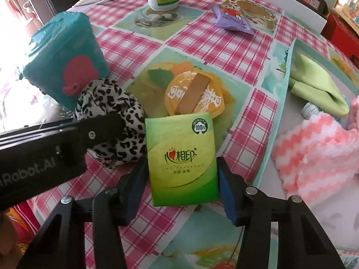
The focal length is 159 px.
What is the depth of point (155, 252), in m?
0.09
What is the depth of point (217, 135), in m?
0.14
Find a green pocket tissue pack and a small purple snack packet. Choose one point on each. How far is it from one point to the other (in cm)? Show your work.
Green pocket tissue pack: at (183, 161), depth ≈ 10.0 cm
Small purple snack packet: at (232, 18), depth ≈ 19.4 cm
Offset across the image ≈ 19.0 cm
Depth offset = 19.4 − 10.0 = 9.4 cm
Straight-line distance = √(offset across the image² + depth offset²) = √(19.0² + 9.4²) = 21.2 cm
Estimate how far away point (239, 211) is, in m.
0.06
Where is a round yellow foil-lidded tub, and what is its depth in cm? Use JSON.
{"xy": [194, 94], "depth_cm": 13.2}
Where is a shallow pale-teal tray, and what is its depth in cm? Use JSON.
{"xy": [284, 80], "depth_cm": 13.5}
